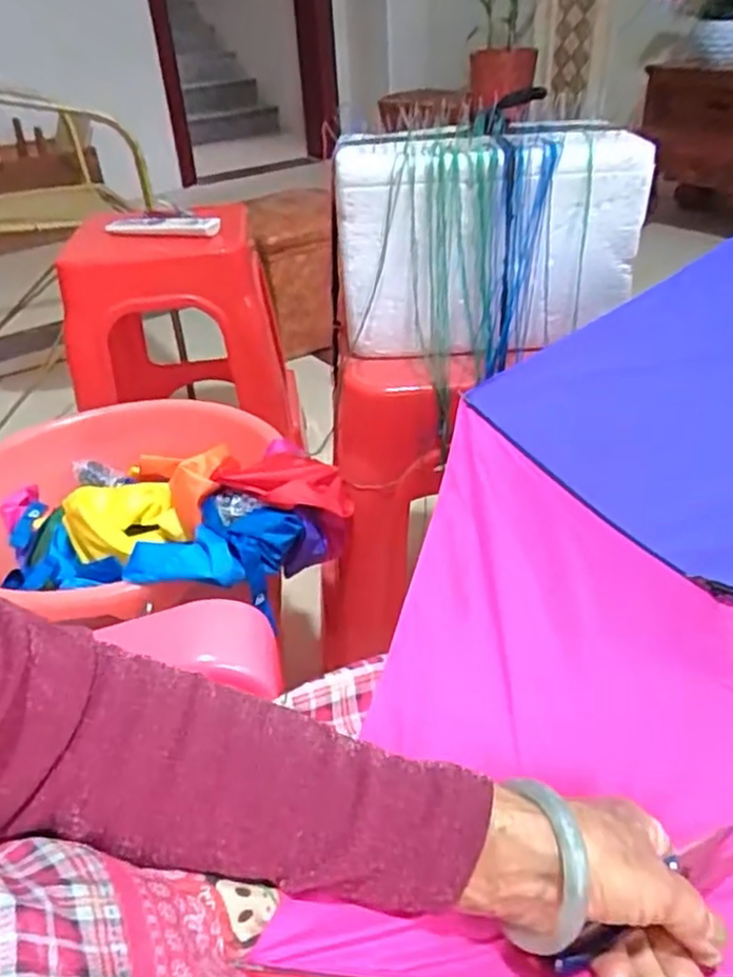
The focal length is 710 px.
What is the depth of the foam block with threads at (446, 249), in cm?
66.7
